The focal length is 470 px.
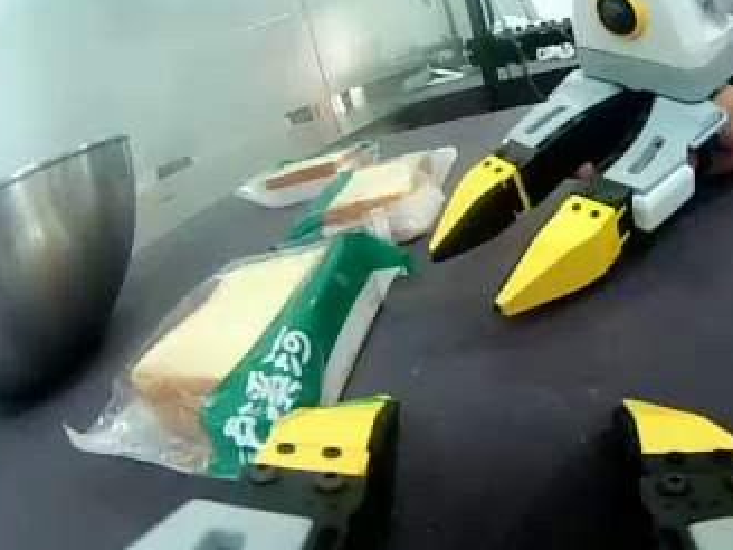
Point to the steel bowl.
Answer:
[1, 273]

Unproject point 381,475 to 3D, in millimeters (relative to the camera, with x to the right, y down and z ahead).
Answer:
(1, 44, 99)

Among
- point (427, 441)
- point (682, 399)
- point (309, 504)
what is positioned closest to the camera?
point (309, 504)

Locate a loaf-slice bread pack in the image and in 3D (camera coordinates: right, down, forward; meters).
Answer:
(244,340), at (-0.045, 0.024, 0.168)

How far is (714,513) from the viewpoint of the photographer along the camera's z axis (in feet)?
0.186

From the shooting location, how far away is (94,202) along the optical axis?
0.234 metres

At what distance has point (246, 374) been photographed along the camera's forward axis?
0.484 ft

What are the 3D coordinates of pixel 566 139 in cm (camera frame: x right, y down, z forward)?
(9.5, -6.5, 20.6)

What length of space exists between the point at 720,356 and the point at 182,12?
2.562ft

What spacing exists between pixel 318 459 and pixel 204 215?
0.629 metres

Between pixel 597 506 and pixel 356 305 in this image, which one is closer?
pixel 597 506

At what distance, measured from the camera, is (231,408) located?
0.139m

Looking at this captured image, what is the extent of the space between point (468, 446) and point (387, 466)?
3.6 centimetres

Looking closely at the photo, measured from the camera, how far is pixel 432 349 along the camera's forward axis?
18.5 cm

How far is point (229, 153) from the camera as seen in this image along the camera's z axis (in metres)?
0.734

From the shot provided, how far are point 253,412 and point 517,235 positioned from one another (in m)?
0.180

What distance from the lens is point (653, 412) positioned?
3.65 inches

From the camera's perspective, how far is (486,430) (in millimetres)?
135

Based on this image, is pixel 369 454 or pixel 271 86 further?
pixel 271 86
